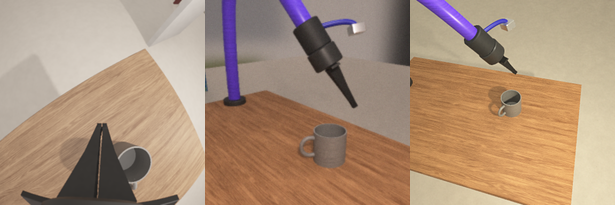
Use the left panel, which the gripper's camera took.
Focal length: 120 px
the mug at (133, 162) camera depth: 28.5 centimeters
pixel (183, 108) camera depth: 35.0 centimeters
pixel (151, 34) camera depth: 120.2 centimeters
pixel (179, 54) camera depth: 123.8 centimeters
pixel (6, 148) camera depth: 23.5 centimeters
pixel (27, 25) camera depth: 95.3 centimeters
